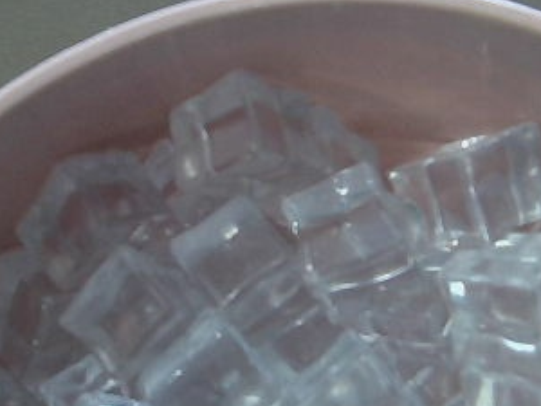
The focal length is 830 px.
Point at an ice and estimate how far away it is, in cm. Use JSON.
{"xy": [480, 188], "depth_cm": 17.3}
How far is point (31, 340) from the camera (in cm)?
18.8
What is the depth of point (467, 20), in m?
0.14
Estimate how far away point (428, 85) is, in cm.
16.6
